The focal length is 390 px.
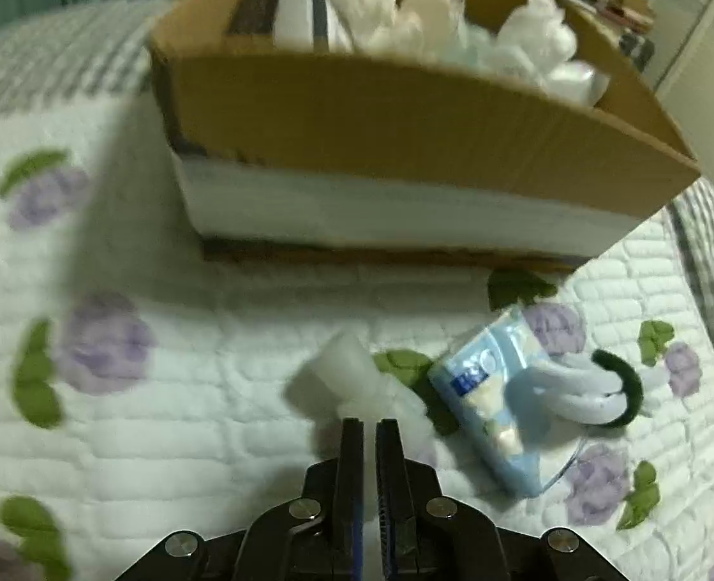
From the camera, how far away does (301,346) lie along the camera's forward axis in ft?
0.524

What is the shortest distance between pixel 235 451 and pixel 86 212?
134mm

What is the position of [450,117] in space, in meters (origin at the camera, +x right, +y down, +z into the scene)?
(0.027, -0.051, 0.105)

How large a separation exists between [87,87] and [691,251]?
0.474 m

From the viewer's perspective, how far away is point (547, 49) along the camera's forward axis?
0.161m

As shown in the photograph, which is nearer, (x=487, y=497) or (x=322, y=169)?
(x=322, y=169)

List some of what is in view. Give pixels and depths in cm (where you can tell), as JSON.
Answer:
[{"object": "flowered quilt", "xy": [123, 259], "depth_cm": 15.2}, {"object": "light blue tissue pack", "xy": [484, 401], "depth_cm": 14.8}, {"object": "open cardboard box", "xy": [429, 126], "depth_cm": 10.7}, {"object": "dark green band", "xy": [633, 394]}]

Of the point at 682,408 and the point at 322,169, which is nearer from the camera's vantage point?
the point at 322,169

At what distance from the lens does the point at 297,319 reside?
0.543 ft

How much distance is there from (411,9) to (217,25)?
0.100m

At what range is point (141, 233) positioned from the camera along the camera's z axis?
160 millimetres

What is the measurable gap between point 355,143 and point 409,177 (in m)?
0.024

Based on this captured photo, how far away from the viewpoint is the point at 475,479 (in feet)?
0.486

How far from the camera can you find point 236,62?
0.270ft

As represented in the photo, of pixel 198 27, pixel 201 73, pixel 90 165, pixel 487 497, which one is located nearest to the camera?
pixel 201 73

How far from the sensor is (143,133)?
0.610 feet

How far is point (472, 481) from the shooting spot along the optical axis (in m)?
0.148

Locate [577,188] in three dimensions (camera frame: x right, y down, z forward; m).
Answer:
(0.087, -0.043, 0.135)
